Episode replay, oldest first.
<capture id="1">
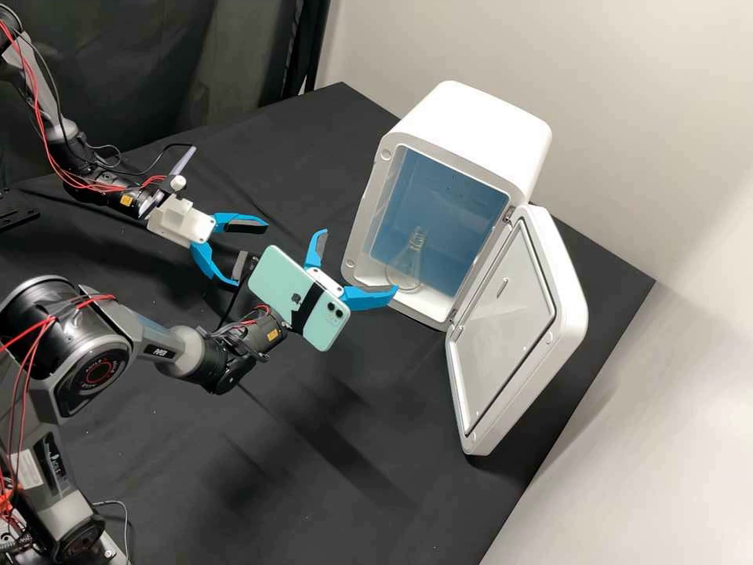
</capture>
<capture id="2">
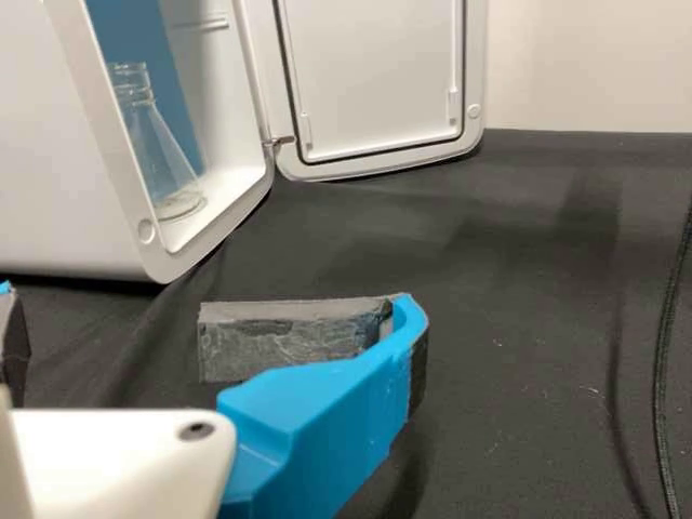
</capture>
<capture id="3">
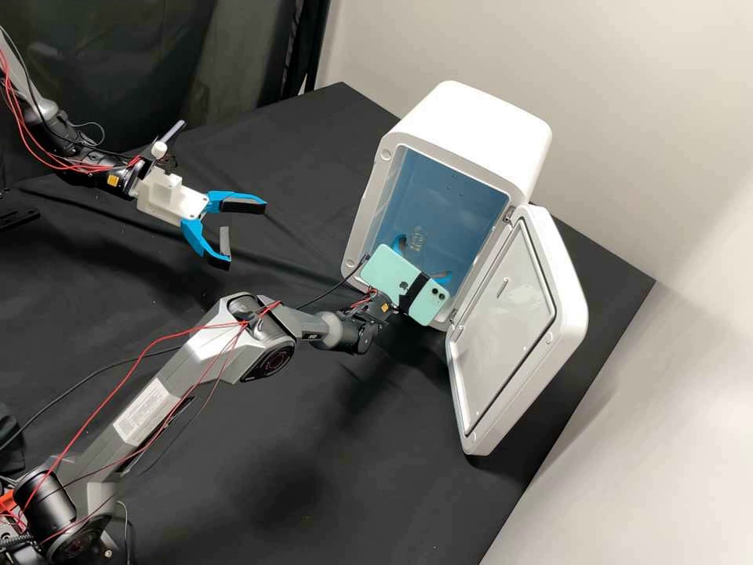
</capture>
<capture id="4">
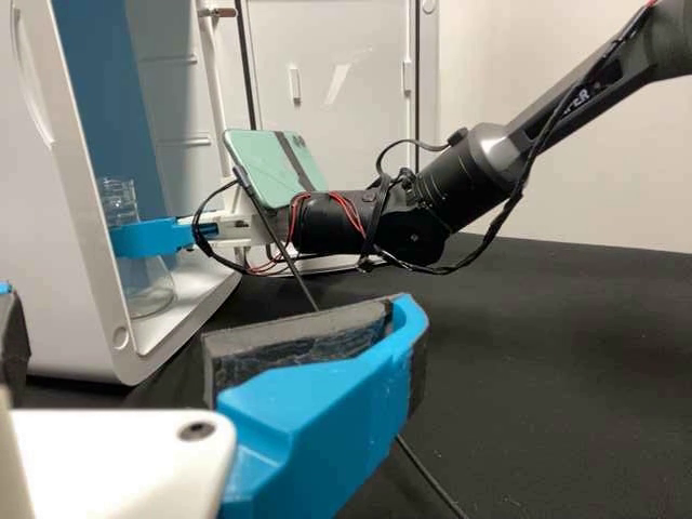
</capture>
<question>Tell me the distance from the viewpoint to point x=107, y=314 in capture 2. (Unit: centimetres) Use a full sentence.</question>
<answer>From the lens, point x=107, y=314 in capture 2 is about 38.4 cm away.</answer>
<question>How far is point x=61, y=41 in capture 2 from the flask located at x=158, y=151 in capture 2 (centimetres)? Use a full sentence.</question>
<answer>As the crow flies, point x=61, y=41 in capture 2 to the flask located at x=158, y=151 in capture 2 is 15.9 cm.</answer>
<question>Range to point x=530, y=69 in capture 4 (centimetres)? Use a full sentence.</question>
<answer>In camera coordinates, point x=530, y=69 in capture 4 has a depth of 64.9 cm.</answer>
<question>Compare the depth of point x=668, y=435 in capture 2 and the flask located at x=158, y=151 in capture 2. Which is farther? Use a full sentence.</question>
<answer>Checking point x=668, y=435 in capture 2 against the flask located at x=158, y=151 in capture 2, the farther from the camera turns out to be the flask located at x=158, y=151 in capture 2.</answer>
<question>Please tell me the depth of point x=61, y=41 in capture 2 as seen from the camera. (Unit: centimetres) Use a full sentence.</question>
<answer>The camera depth at point x=61, y=41 in capture 2 is 30.2 cm.</answer>
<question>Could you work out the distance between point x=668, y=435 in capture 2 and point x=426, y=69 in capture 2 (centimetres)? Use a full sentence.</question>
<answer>The distance of point x=668, y=435 in capture 2 from point x=426, y=69 in capture 2 is about 45.9 cm.</answer>
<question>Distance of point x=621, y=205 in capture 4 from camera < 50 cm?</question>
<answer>nope</answer>
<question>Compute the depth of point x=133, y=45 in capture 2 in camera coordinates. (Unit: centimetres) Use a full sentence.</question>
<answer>Relative to the camera, point x=133, y=45 in capture 2 sits at a depth of 47.7 cm.</answer>
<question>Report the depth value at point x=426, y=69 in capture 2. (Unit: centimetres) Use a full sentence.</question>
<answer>Point x=426, y=69 in capture 2 lies at roughly 57.0 cm from the camera.</answer>
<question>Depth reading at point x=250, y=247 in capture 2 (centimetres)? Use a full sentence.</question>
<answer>The z-distance from the camera to point x=250, y=247 in capture 2 is 46.2 cm.</answer>
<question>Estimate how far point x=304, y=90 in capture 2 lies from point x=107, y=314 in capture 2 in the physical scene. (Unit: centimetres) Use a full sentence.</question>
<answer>Point x=107, y=314 in capture 2 and point x=304, y=90 in capture 2 sit about 32.3 cm from each other.</answer>
